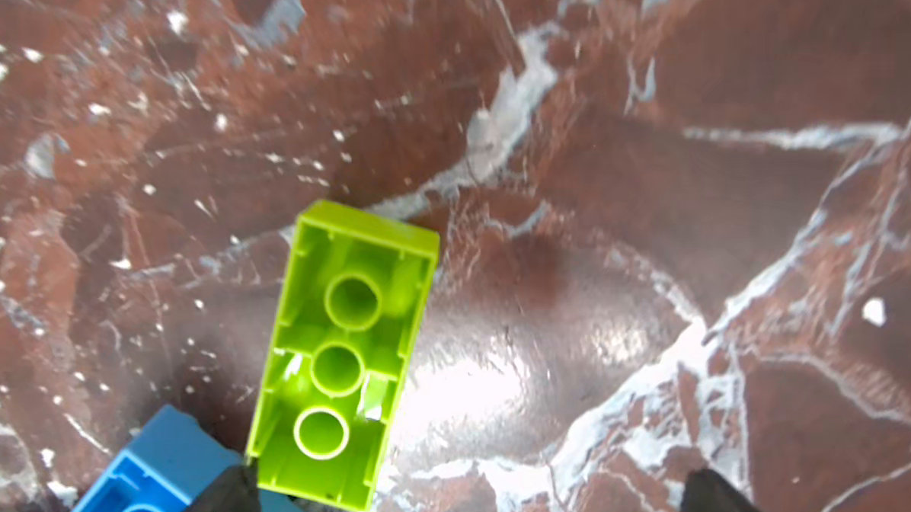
If you index the photo as a matrix with rows counted from the top, does the lime green lego near (362, 262) sit in an earlier row than the blue brick near (174, 459)?
Options: yes | no
Answer: yes
Scanning the gripper right-to-left across the camera view, does it line up with the blue brick near (174, 459) before or after crossing where it is now?
Options: before | after
Answer: after
A tray lid slides in from the camera's right side. Which is hidden first: the blue brick near (174, 459) or the lime green lego near (362, 262)?
Options: the lime green lego | the blue brick
Answer: the lime green lego
If the image is covered over from the bottom upward, is the blue brick near (174, 459) hidden before the lime green lego near (362, 262)?
Options: no | yes
Answer: yes
